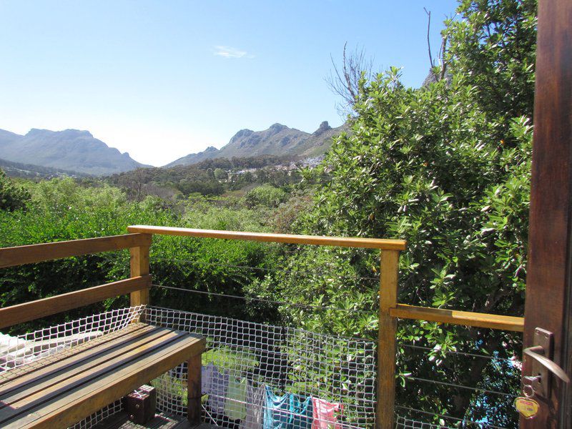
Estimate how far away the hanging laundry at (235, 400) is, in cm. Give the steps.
Opposite edges: (238, 380), (234, 419)
Real span ≈ 27.3 cm
Span in the image = √((238 − 234)² + (419 − 380)²) = 39 px
Focal length ≈ 360 px
Distance from the camera = focal length × real span / span in the image = 360 × 27.3 / 39 = 252.0 cm
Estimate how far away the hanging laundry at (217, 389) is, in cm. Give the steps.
Opposite edges: (213, 365), (213, 412)
Real span ≈ 32.8 cm
Span in the image = 412 − 365 = 47 px
Distance from the camera = focal length × real span / span in the image = 360 × 32.8 / 47 = 251.2 cm
